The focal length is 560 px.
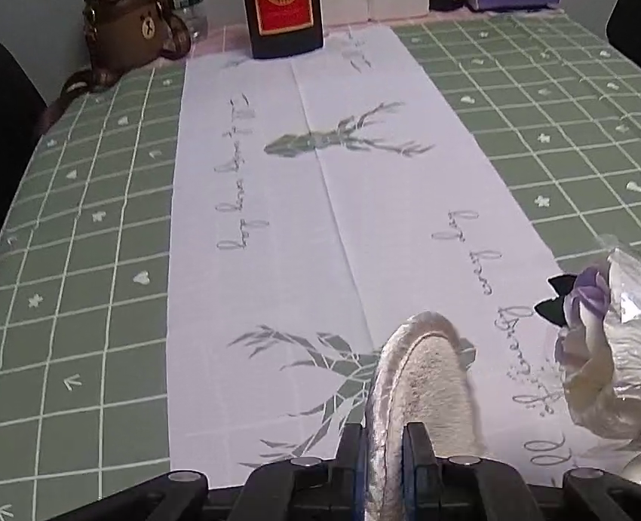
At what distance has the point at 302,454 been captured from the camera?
0.318 metres

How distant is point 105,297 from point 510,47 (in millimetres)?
595

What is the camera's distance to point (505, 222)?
0.444 meters

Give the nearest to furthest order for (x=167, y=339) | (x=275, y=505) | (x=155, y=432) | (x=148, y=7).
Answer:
(x=275, y=505)
(x=155, y=432)
(x=167, y=339)
(x=148, y=7)

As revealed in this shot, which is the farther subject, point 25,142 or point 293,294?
point 25,142

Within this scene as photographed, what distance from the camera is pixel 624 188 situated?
1.521ft

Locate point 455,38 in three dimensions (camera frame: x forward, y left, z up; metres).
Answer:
(0.728, -0.179, 0.312)

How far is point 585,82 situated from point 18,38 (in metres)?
0.845

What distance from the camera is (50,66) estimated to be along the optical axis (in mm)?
821

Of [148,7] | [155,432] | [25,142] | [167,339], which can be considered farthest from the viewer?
[148,7]

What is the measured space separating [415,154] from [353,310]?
19.9 cm

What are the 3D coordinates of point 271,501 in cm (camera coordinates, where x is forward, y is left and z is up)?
(8.8, 0.9, -4.0)

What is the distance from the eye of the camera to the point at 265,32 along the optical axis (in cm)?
69.4

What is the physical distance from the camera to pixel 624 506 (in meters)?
0.079

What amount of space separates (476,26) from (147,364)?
66.1 cm

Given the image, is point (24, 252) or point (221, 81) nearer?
point (24, 252)

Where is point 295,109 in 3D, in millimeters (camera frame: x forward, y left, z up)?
(610, 29, 167)

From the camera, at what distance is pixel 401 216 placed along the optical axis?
461 millimetres

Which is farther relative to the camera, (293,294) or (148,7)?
(148,7)

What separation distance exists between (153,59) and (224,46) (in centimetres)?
10.5

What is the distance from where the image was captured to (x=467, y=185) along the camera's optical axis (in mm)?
482

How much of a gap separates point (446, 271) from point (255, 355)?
152mm

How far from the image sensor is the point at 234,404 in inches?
13.71
